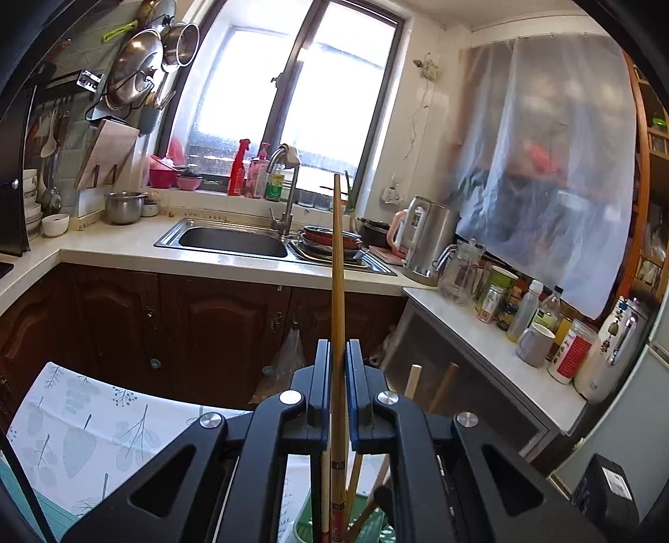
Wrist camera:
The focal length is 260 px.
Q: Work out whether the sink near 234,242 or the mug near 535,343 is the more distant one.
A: the sink
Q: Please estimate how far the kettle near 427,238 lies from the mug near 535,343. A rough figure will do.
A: 52 centimetres
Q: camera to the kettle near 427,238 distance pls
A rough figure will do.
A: 86 centimetres
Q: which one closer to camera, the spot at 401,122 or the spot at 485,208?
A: the spot at 485,208
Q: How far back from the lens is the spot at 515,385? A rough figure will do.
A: 39 centimetres
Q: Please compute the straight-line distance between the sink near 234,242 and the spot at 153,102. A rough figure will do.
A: 73 centimetres
